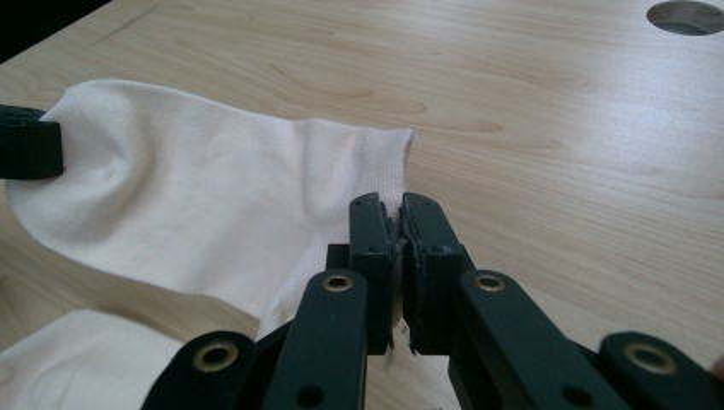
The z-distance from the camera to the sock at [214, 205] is 14.3 centimeters.
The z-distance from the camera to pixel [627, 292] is 15.9 centimeters.
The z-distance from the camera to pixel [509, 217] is 18.8 centimeters.
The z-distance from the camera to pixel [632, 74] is 24.0 centimeters.
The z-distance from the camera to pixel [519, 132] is 22.2 centimeters.
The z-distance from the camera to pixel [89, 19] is 40.7 centimeters.
